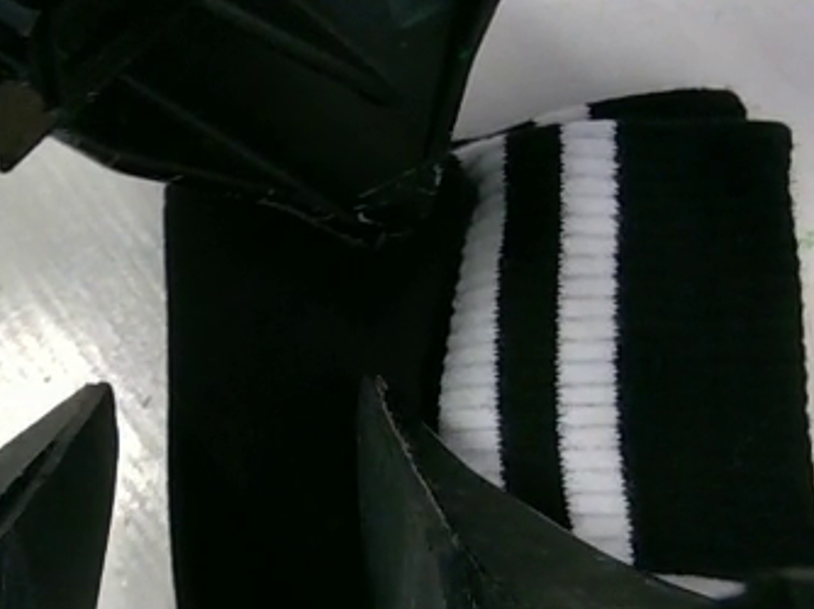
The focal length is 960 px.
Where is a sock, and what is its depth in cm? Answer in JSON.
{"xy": [622, 371], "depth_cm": 14.7}
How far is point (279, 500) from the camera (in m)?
0.159
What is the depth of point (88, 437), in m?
0.130
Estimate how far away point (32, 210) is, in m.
0.189
